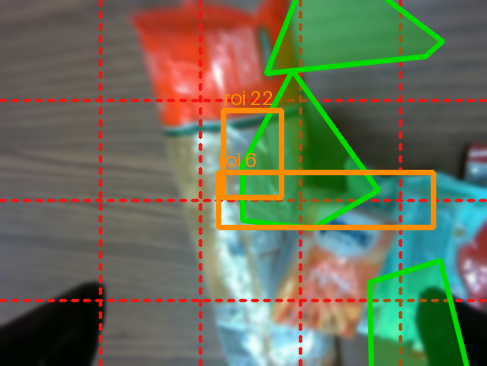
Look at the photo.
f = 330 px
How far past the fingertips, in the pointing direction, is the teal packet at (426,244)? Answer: Approximately 78 mm
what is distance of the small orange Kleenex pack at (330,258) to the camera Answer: Approximately 170 mm
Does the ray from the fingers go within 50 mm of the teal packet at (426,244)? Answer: No
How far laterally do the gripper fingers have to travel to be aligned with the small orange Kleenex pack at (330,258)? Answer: 35 mm right
